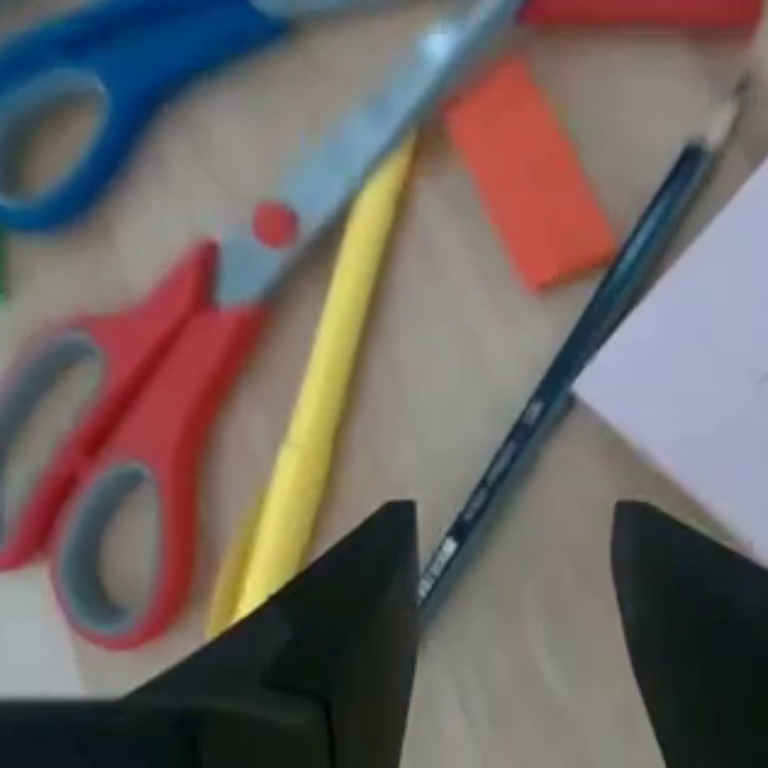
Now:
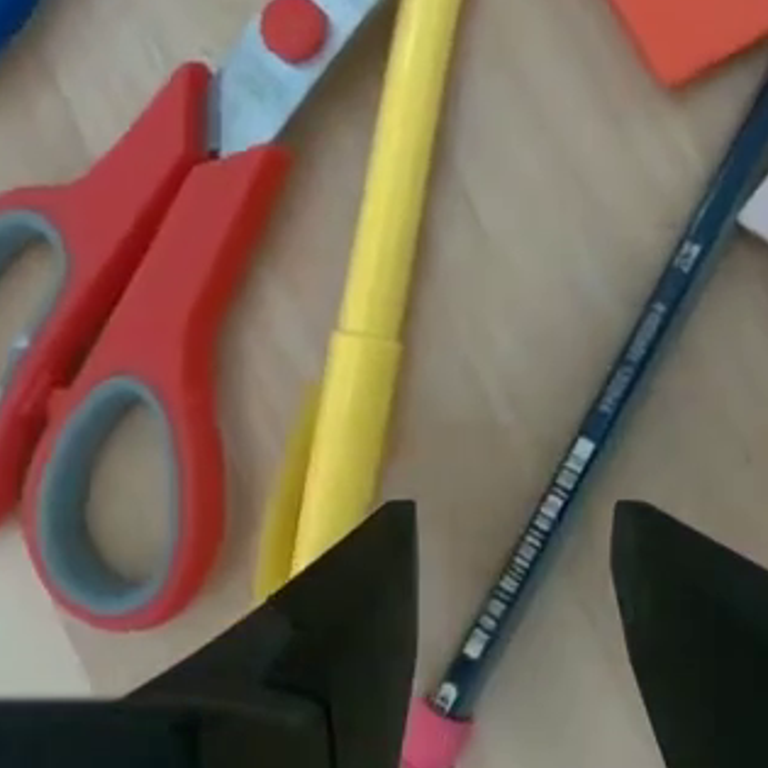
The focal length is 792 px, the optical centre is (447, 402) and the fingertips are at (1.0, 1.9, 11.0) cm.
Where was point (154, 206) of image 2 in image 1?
[166, 339]
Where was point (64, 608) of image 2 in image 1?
[71, 626]
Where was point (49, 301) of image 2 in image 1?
[88, 397]
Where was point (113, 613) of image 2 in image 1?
[105, 633]
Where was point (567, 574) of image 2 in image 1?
[441, 646]
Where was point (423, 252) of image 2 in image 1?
[353, 389]
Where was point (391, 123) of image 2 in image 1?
[338, 295]
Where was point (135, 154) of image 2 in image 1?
[157, 300]
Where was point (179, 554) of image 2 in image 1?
[158, 593]
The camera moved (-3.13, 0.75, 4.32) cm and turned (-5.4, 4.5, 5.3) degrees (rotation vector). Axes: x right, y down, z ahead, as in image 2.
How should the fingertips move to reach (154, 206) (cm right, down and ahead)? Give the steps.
In image 1: (166, 339)
Lens distortion: small
Corrected for the turn = (166, 339) rotated by (5.4, -4.5, -5.3) degrees = (82, 290)
Shift in y = 290 - 206 = 84 px
Pixels from centre = 290 - 402 = -112 px
Depth = (focal length * move down - pixels from centre * move ahead) / shift = (792 * 0.75 - (-112) * 4.32) / 84 = (594 - (-483.84)) / 84 = 1077.84 / 84 = 12.8 cm
Right of the camera = (x - centre x) * depth / focal length = (154 - 447) * 12.8 / 792 = -4.7 cm
Down from the camera = (y - centre y) * depth / focal length = (206 - 402) * 12.8 / 792 = -3.2 cm
Offset = (right, down, depth) - fingertips = (-4.7, -3.2, 12.8) - (1.0, 1.9, 11.0) = (-5.7, -5.1, 1.8) cm
Between the fingers? no
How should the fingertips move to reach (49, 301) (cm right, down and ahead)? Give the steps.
In image 1: (88, 397)
Lens distortion: small
Corrected for the turn = (88, 397) rotated by (5.4, -4.5, -5.3) degrees = (6, 358)
Shift in y = 358 - 301 = 57 px
Pixels from centre = 358 - 402 = -44 px
Depth = (focal length * move down - pixels from centre * move ahead) / shift = (792 * 0.75 - (-44) * 4.32) / 57 = (594 - (-190.08)) / 57 = 784.08 / 57 = 13.8 cm
Right of the camera = (x - centre x) * depth / focal length = (49 - 447) * 13.8 / 792 = -6.9 cm
Down from the camera = (y - centre y) * depth / focal length = (301 - 402) * 13.8 / 792 = -1.8 cm
Offset = (right, down, depth) - fingertips = (-6.9, -1.8, 13.8) - (1.0, 1.9, 11.0) = (-7.9, -3.7, 2.8) cm
Between the fingers? no
